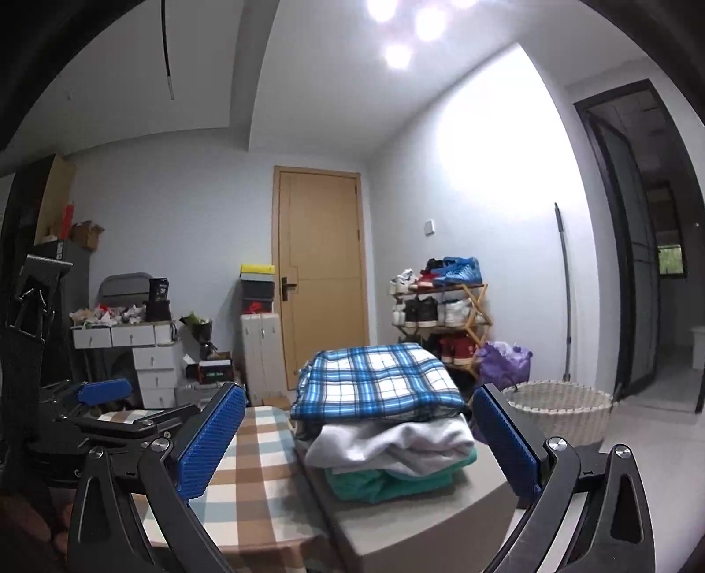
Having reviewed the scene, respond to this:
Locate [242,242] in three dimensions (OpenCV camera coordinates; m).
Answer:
(-1.046, -0.555, 2.218)

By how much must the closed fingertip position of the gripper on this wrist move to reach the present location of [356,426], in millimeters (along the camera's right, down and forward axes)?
(-6, 122, 204)

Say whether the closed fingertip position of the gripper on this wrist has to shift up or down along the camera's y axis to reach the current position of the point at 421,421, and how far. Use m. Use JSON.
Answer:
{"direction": "down", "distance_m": 0.125}

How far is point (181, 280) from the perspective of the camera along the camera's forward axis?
197.1 centimetres

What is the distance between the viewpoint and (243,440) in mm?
665

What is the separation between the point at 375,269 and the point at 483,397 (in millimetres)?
2605

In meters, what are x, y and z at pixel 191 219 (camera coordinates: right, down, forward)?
(-1.507, -0.766, 2.004)

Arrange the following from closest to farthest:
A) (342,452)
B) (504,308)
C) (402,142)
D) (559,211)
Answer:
(342,452) < (559,211) < (504,308) < (402,142)

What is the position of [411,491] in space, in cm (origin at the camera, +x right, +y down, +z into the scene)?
(7.5, 27.3, 32.6)

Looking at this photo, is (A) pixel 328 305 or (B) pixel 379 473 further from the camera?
(A) pixel 328 305

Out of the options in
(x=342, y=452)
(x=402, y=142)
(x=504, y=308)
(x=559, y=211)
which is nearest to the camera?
(x=342, y=452)

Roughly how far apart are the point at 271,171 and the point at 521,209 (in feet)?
7.249

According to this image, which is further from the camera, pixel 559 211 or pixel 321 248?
pixel 321 248

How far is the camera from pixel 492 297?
1.362 meters

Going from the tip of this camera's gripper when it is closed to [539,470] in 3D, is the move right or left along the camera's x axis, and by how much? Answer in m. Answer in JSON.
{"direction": "right", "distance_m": 0.058}

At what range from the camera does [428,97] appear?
5.191 ft

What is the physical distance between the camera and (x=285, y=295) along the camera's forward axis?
7.808ft

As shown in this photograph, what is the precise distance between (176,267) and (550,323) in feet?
8.730

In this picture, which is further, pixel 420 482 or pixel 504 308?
pixel 504 308

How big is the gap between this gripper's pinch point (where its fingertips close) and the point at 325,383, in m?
0.285

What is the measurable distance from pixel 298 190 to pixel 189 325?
1594mm

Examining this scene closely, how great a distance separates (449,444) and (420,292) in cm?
134.4

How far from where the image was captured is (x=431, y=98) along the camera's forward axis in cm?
159.0

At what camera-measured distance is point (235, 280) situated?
7.176ft

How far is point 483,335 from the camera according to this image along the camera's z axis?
1.407 metres

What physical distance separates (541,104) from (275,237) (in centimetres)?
228.1

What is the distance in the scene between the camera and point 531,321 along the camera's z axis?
1.125 meters
